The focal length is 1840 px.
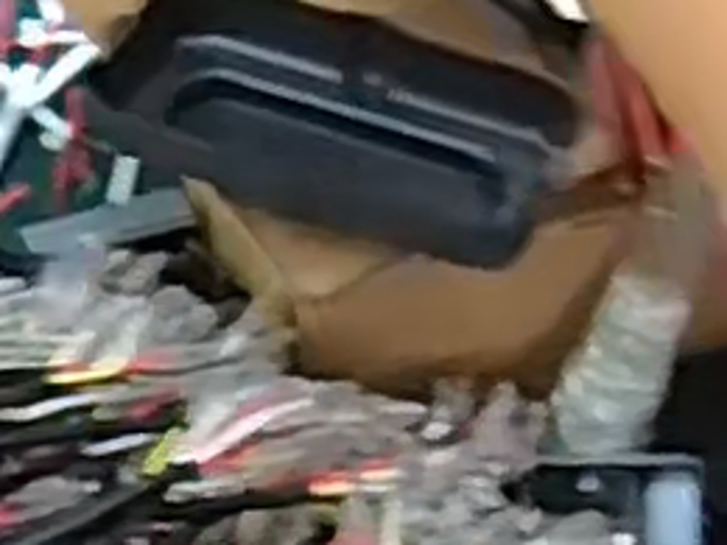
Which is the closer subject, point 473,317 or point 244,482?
point 244,482

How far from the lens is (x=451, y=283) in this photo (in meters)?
0.45

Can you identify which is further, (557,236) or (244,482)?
(557,236)

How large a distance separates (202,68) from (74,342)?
2.95 inches

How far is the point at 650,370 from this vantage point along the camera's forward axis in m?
0.46

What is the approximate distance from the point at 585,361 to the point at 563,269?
1.33 inches

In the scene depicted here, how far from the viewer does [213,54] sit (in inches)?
17.53

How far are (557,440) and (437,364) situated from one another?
0.04 meters

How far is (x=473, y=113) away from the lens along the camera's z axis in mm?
435

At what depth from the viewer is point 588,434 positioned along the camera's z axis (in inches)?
18.67

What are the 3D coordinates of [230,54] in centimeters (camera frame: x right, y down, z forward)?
(-3.2, -5.3, 44.5)

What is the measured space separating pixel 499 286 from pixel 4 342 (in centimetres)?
12.0

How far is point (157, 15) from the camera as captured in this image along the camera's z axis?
1.458ft

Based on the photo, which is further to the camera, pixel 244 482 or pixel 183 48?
pixel 183 48

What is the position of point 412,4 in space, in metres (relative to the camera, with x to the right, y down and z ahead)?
(0.013, -0.071, 0.489)

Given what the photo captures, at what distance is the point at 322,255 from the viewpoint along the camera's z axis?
422 millimetres

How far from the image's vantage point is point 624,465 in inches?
18.56

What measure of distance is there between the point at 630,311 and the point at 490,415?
0.147 feet

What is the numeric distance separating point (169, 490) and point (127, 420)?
0.129 ft

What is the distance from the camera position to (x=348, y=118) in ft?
1.45

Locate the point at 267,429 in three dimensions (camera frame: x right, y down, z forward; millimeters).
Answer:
(-21, 33, 391)
